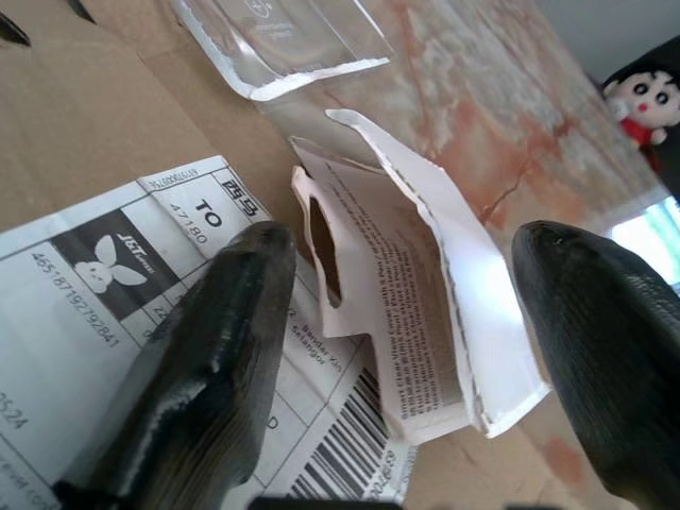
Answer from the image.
Please compare pixel [62, 169] and pixel [460, 34] and say which is nearer to the camera. Reply in plain English.
=> It looks like pixel [62, 169] is nearer.
Pixel [377, 301] or pixel [571, 372], which one's closer? Reply in plain English.
=> Should be pixel [571, 372].
How far back from the lens is pixel [260, 268]? Reply in plain English.
=> Maybe 77mm.
Need depth of pixel [106, 310] from the camera. Reply in plain English.
=> Somewhere near 77mm.
Please estimate how far pixel [106, 310] lies from pixel [62, 169]. Reply in plain English.
=> Just about 32mm.
I'm checking: pixel [143, 363] further than 35mm from the camera?
=> Yep
